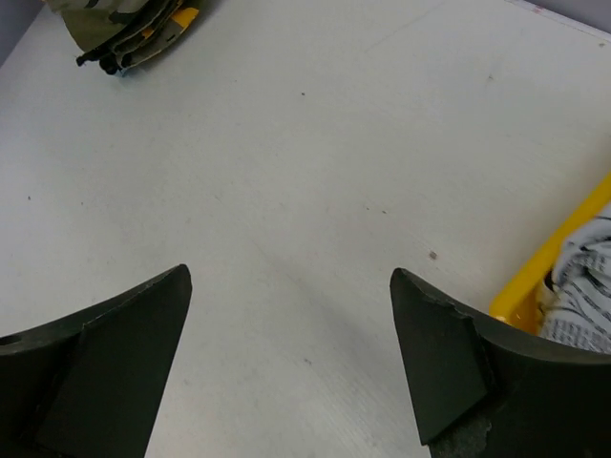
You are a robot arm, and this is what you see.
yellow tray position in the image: (539, 272)
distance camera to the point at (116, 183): 45.6 cm
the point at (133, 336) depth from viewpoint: 10.0 cm
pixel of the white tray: no white tray in this image
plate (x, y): no plate visible
